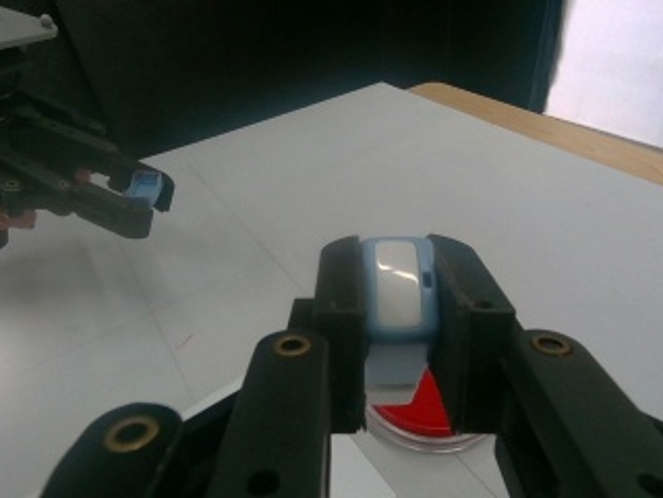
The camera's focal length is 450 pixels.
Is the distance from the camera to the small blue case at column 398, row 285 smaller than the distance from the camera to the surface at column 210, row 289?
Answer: Yes
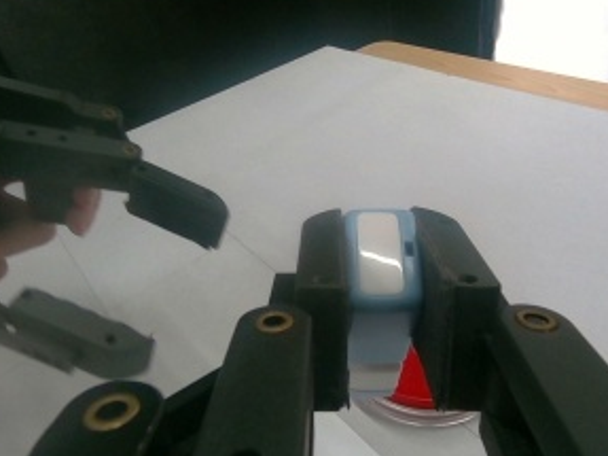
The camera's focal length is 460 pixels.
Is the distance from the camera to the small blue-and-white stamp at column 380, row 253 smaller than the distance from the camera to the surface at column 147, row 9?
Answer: Yes
